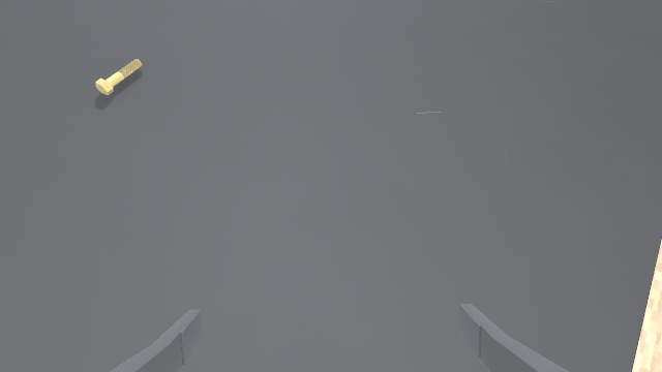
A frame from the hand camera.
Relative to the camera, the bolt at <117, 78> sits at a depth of 9.0 inches.
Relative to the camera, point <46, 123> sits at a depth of 8.2 inches.
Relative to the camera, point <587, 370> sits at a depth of 6.8 inches.
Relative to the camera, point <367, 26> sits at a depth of 12.6 inches.
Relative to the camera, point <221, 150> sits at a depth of 8.5 inches.
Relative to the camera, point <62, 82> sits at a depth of 9.0 inches.
